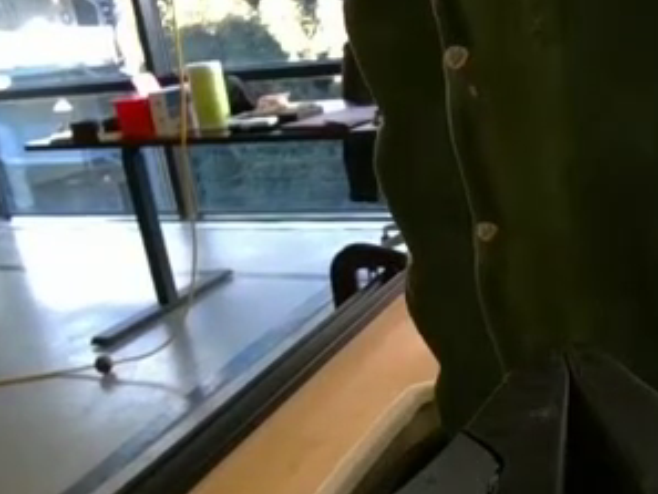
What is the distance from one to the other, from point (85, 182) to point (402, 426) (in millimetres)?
4704

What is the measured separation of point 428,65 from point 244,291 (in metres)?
3.27

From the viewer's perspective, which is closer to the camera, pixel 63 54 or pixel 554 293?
pixel 554 293

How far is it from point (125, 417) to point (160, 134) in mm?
920

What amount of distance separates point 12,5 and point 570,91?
5.04 m

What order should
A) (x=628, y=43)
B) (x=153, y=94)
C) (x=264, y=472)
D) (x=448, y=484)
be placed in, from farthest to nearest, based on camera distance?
(x=153, y=94) > (x=264, y=472) > (x=628, y=43) > (x=448, y=484)

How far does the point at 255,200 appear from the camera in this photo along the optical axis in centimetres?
416.7

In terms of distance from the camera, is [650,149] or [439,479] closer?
[439,479]

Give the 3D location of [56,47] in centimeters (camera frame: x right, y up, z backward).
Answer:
(-153.6, 115.9, -455.2)

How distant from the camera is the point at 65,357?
9.786ft

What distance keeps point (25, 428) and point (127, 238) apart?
194.0 cm

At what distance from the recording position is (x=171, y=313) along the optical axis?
322.9cm

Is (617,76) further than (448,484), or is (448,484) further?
(617,76)

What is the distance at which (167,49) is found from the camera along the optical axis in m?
4.19

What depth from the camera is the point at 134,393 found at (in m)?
2.60

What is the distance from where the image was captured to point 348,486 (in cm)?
18.6

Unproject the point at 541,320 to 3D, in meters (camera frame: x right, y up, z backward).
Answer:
(0.037, -0.013, -0.122)

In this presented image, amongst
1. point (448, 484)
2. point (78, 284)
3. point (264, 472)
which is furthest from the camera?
point (78, 284)

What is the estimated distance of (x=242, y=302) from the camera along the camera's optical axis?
3.24m

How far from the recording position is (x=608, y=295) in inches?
4.65

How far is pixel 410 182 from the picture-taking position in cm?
13.6

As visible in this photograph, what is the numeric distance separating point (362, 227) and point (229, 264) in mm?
700

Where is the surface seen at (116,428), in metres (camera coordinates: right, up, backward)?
(-0.636, -0.562, -2.393)
